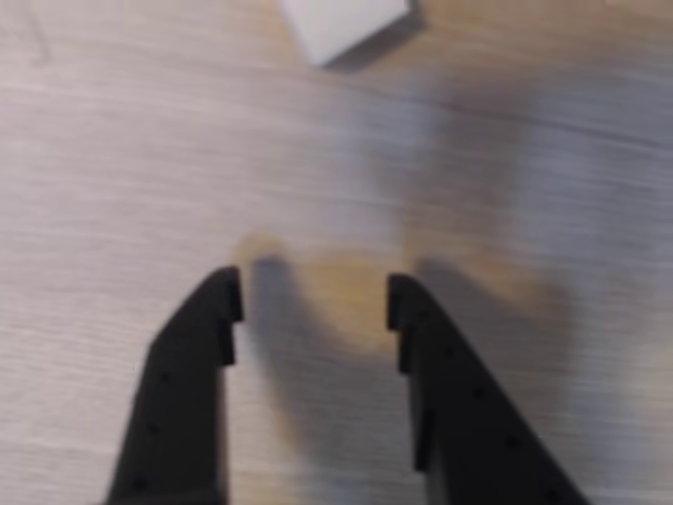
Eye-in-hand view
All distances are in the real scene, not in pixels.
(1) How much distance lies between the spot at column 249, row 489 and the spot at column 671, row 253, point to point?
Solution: 178mm.
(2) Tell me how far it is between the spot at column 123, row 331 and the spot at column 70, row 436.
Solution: 44mm.
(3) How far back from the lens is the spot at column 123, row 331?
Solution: 124mm.
